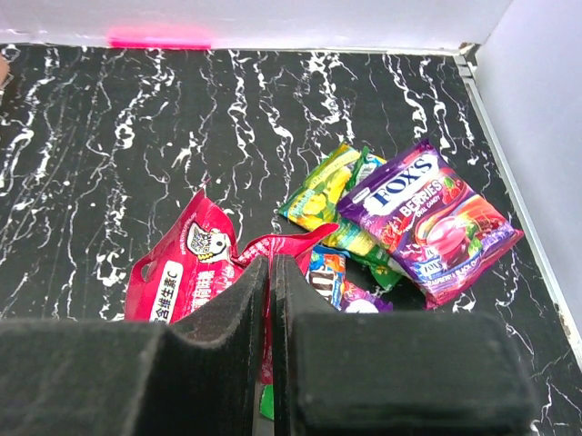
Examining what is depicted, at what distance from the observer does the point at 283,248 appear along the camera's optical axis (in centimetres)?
14.7

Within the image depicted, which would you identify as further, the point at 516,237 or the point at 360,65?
the point at 360,65

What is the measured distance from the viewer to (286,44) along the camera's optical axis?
59.9 cm

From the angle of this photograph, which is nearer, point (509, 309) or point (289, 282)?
point (289, 282)

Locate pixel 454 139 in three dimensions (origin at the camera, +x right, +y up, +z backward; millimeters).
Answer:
(248, 125, -542)

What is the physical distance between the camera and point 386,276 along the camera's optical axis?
0.40m

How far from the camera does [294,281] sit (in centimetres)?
10.9

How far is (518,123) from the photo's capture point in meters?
0.55

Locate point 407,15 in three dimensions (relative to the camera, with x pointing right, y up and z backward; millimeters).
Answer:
(192, 340, -586)

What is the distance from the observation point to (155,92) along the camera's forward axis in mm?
526

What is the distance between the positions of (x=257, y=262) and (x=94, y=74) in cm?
54.4

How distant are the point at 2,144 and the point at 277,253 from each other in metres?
0.50

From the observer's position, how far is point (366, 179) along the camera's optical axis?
0.39 metres

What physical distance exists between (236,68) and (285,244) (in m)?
0.49

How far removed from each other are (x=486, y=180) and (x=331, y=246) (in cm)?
27.8

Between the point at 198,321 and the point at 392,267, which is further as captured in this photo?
the point at 392,267

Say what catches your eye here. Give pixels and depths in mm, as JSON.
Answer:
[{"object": "red snack packet", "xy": [186, 268], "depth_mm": 150}, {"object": "yellow-green packet", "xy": [320, 195], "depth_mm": 440}]

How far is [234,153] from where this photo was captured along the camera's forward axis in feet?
1.61
